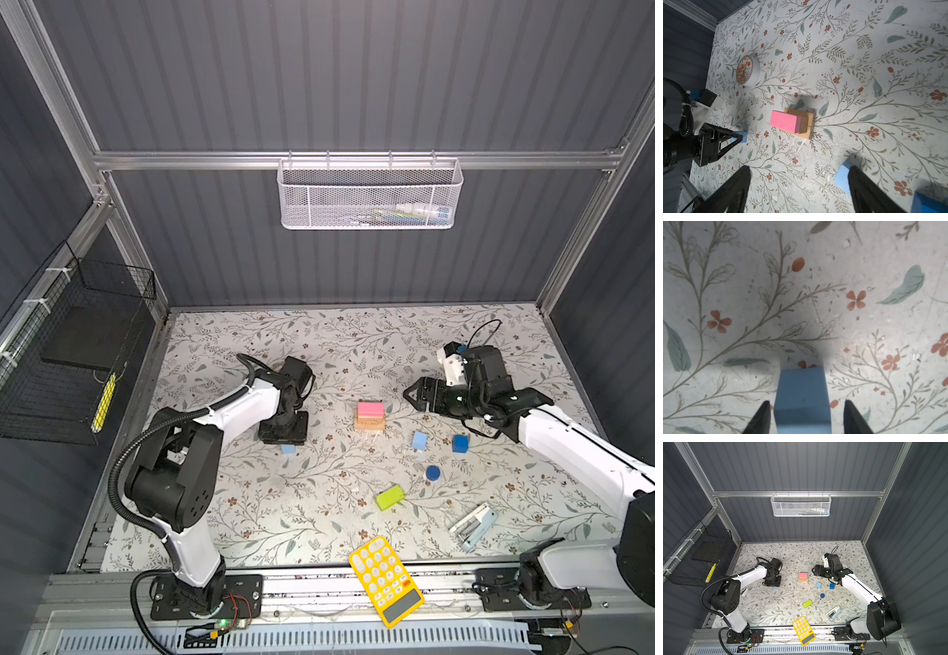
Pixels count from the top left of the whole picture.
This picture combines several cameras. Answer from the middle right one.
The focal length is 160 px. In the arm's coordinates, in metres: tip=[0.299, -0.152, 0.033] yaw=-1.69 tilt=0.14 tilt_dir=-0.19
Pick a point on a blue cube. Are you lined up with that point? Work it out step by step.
Blue cube: pixel (803, 408)
Going straight down, the gripper lands at: (805, 411)
Gap right in the picture ≈ -0.001 m
Gap up in the picture ≈ 0.009 m
Picture right, in the arm's axes = (cos(yaw), sin(yaw)) = (cos(-1.69), sin(-1.69)) = (-0.119, -0.993)
Picture up, in the arm's axes = (-sin(yaw), cos(yaw)) = (0.993, -0.119)
Move = gap right · picture right + gap up · picture up = -0.001 · (-0.119, -0.993) + 0.009 · (0.993, -0.119) = (0.009, 0.000) m
Target = tip + move = (0.299, -0.152) + (0.009, 0.000) = (0.308, -0.152) m
Distance to move = √(0.009² + 0.000²) = 0.009 m
Lined up (within 0.02 m)? 0.009 < 0.02, so yes
